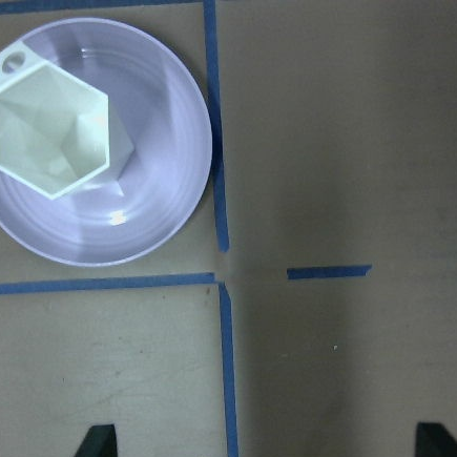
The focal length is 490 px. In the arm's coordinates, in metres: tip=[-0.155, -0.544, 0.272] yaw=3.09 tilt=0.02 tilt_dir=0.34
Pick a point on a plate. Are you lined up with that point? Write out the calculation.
Plate: at (156, 201)
Where the gripper would land: (250, 284)
Error right in the picture ≈ -0.079 m
Error up in the picture ≈ 0.074 m
Picture right, in the arm's axes = (cos(yaw), sin(yaw)) = (cos(3.09), sin(3.09)) = (-0.999, 0.052)
Picture up, in the arm's axes = (-sin(yaw), cos(yaw)) = (-0.052, -0.999)
Move = error right × picture right + error up × picture up = -0.079 × (-0.999, 0.052) + 0.074 × (-0.052, -0.999) = (0.075, -0.078) m
Goal = tip + move = (-0.155, -0.544) + (0.075, -0.078) = (-0.080, -0.622) m
Distance to move = √(0.075² + (-0.078)²) = 0.108 m
Lined up (within 0.02 m)? 0.108 ≥ 0.02, so no
